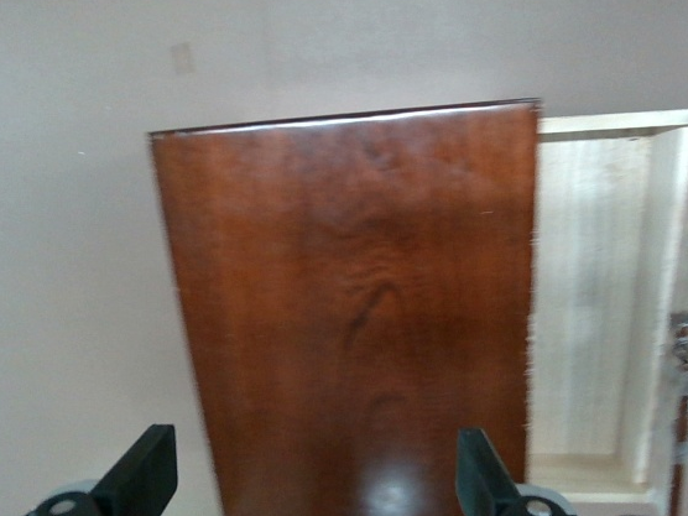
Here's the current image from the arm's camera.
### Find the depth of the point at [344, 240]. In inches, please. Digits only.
13.0

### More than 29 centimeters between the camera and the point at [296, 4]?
Yep.

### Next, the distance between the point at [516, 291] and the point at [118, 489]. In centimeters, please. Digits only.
27.2

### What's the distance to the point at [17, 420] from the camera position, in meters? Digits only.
0.684

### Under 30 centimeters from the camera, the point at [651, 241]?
Nope.

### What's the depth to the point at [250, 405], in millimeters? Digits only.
377

